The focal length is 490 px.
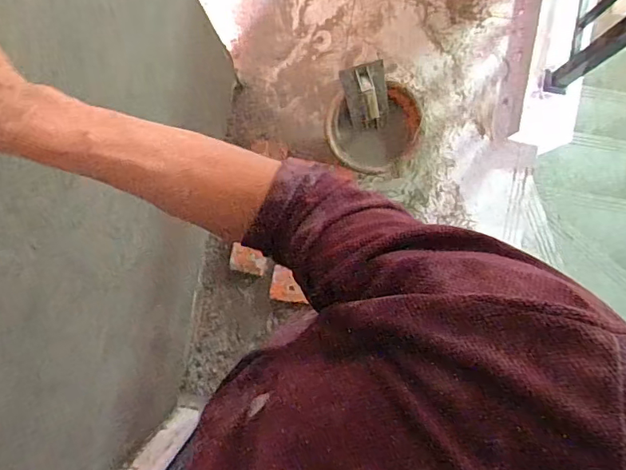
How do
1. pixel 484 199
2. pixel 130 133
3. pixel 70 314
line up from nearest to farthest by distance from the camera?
pixel 130 133, pixel 70 314, pixel 484 199

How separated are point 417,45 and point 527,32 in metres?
0.28

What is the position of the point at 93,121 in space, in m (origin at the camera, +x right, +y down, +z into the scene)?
(-0.157, -0.081, 0.349)

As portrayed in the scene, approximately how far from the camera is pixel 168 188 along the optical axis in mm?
373

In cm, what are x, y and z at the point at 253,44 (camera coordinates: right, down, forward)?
(-17.2, -55.0, 140.8)

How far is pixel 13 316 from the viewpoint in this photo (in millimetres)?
571

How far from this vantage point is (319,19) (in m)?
1.39

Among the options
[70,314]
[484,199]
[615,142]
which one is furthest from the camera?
[615,142]

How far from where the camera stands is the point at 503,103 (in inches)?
52.81

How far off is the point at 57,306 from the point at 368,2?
3.743 ft

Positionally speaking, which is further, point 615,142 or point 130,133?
point 615,142

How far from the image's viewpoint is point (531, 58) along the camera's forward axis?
1.26 metres

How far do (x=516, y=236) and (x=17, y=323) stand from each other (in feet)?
4.14

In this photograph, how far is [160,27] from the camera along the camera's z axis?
802mm

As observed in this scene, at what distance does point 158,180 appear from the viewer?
367 mm

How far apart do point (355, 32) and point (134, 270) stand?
0.92m

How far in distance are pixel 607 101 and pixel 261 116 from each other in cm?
165.3

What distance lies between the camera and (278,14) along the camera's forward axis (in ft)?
4.59

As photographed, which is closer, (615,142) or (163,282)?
(163,282)

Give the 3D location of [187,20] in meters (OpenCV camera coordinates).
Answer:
(-0.229, -0.390, 0.885)

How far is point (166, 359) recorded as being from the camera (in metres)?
1.16

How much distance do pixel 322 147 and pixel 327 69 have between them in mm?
220

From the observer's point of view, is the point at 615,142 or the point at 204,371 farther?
the point at 615,142
